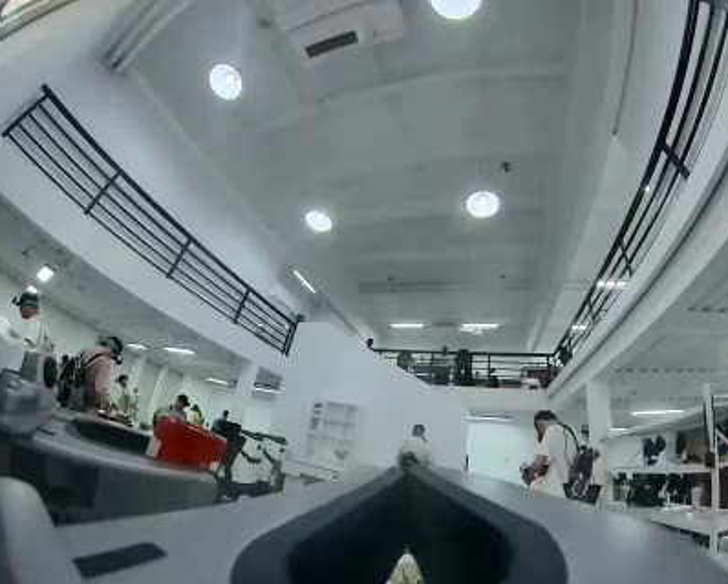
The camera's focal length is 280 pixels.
Query: What's the camera's distance to the spot at (597,376)?
Result: 8.9 feet.
Query: What's the camera's distance to the spot at (368,315)?
Result: 32.3 feet.
Query: What's the camera's distance to the spot at (341,383)?
Result: 16.9 feet.
Query: What's the camera's distance to the spot at (652,370)?
Result: 8.8 feet.
Query: What's the camera's distance to the spot at (161,233)?
Result: 12.6 feet.
Query: What's the camera's distance to the spot at (192,323)?
Result: 13.6 feet.
Query: Looking at this photo, what's the depth of the spot at (359,235)?
Result: 22.7 feet.
Query: The spot at (368,315) is how far from the spot at (341,383)?
Result: 15.8 feet.
